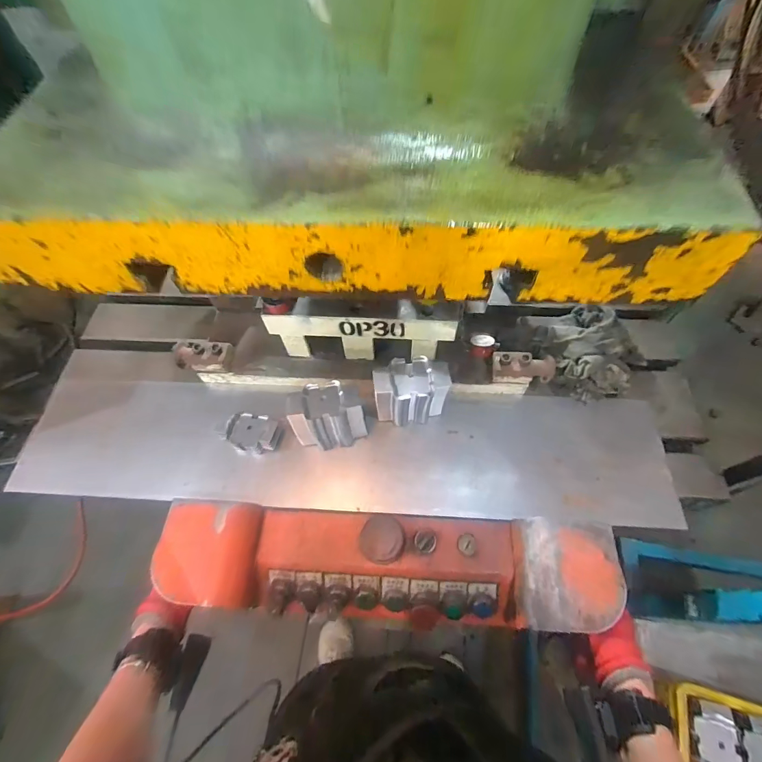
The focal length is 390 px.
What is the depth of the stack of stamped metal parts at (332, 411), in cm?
58.5
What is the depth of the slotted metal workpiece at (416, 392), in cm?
57.5
